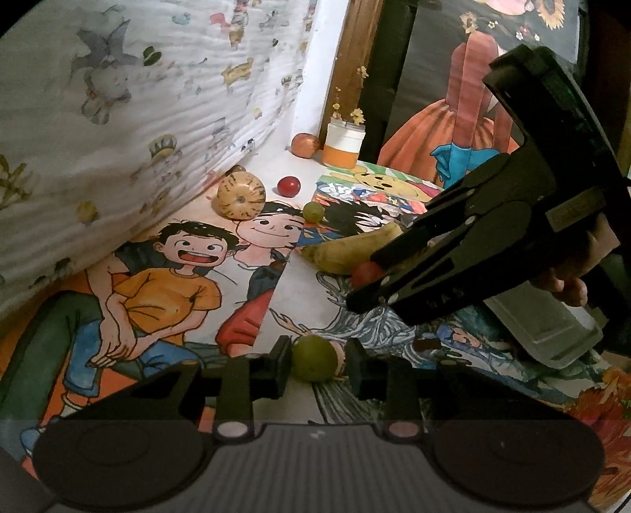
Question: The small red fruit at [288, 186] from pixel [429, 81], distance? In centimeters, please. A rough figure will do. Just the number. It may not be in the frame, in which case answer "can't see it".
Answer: 68

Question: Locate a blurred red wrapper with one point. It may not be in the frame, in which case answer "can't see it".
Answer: can't see it

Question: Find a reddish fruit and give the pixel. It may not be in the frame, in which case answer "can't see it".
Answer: [305, 145]

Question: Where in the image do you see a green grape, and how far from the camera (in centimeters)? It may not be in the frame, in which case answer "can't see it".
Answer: [314, 212], 33 centimetres

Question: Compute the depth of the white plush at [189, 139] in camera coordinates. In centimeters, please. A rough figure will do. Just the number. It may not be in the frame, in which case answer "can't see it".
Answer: can't see it

